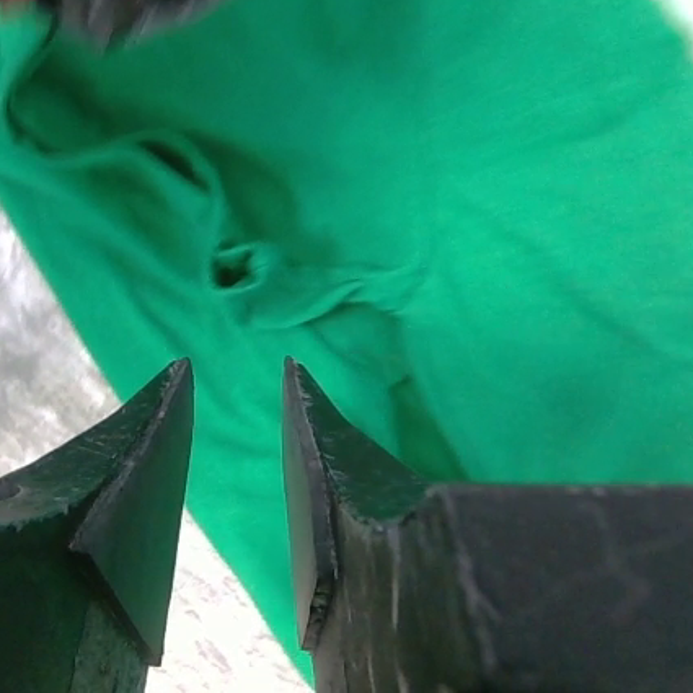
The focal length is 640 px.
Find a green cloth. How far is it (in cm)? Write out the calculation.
Position in the image: (437, 167)
Endpoints: (114, 387), (653, 0)
Size in pixels = √((653 - 114)² + (387 - 0)²) = 664 px
Real size ≈ 21.4 cm
Distance = focal length · real size / size in pixels = 640 · 21.4 / 664 = 20.6 cm
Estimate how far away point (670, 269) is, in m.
0.18
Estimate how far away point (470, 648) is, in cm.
2.9
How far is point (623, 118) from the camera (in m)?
0.18
